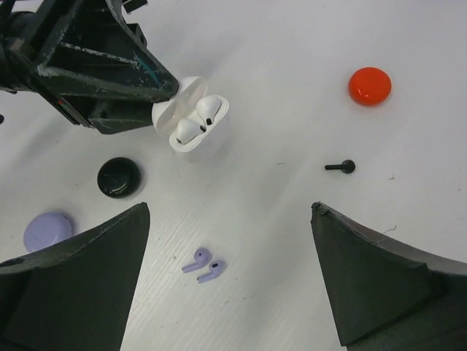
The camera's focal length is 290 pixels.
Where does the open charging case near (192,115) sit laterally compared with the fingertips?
Left by 2.4 cm
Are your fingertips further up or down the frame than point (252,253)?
Up
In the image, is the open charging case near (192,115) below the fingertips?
No
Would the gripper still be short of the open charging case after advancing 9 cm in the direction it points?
No
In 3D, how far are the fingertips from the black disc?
Around 21.2 cm
